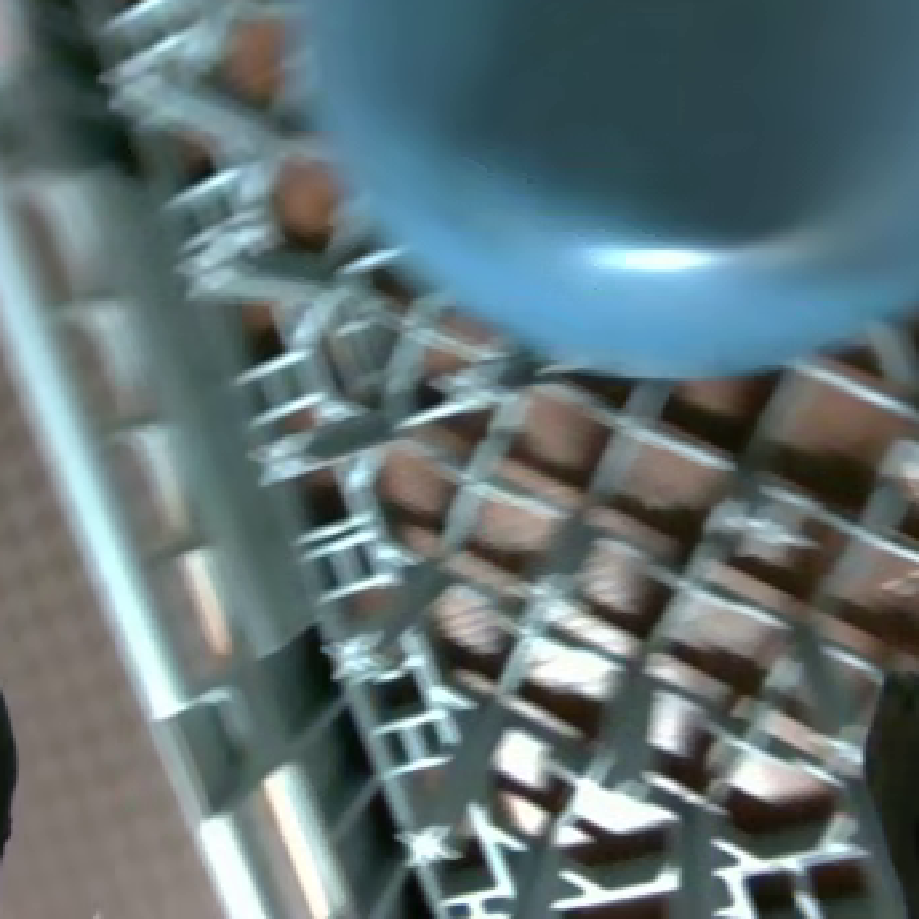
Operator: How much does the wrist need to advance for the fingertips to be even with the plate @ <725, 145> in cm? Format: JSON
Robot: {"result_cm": 11.3}
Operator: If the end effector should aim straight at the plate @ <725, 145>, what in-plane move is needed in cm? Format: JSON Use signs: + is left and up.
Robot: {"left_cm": -5.6, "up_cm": 5.2}
